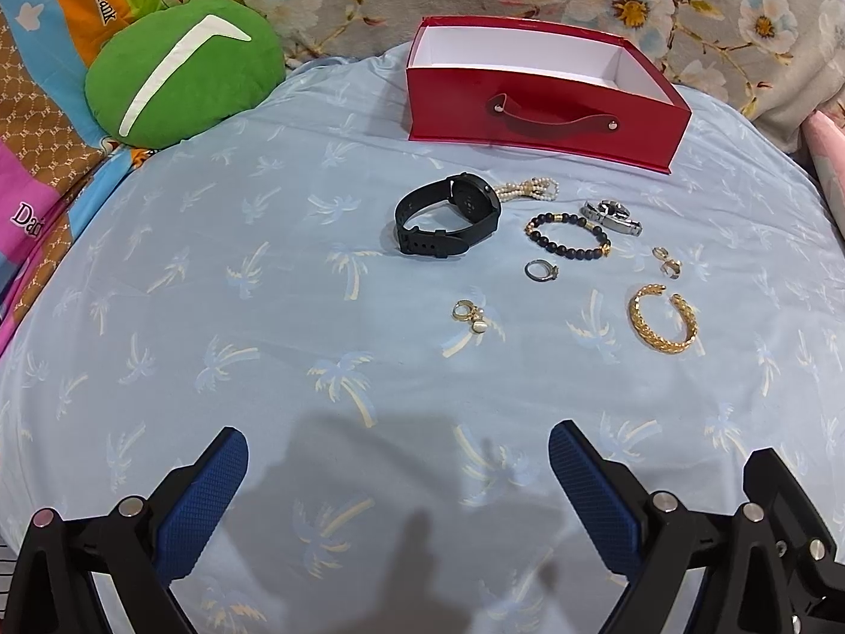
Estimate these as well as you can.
Would the black watch go between two walls 50 millimeters apart?
Answer:
No.
What's the camera's distance to the gold cuff at (x=672, y=347) (mm)? No need to be exact.
Answer:
Approximately 204 millimeters.
What depth would a depth sensor at the camera report for the red box (mm)? No need to be exact.
Answer:
Approximately 304 millimeters.
What is the depth value of the green round cushion (mm)? No need to be exact.
Answer:
Approximately 425 millimeters.
In this picture, how far from the camera is the black watch (mm)? No need to be exact.
Answer:
Approximately 266 millimeters.
